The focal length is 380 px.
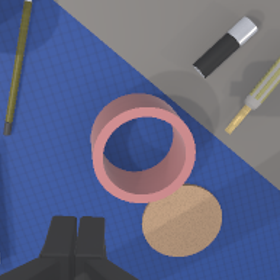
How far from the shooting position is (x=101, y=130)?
33.4 cm

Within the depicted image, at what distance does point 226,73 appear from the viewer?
14.87 inches

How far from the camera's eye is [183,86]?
37.6 cm

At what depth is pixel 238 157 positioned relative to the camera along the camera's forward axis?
1.366 ft

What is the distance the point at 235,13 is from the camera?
35.7 cm

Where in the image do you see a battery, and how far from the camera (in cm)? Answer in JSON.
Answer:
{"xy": [225, 47], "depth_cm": 34.9}

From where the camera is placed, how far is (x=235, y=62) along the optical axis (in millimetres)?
375

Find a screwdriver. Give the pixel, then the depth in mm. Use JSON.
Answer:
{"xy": [270, 80], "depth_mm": 371}

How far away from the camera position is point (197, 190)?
0.42 meters

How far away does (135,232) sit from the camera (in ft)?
1.41

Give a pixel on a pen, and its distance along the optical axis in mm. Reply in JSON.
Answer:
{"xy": [18, 61], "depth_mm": 336}

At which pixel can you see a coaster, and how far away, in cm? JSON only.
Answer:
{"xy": [181, 221], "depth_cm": 43.0}
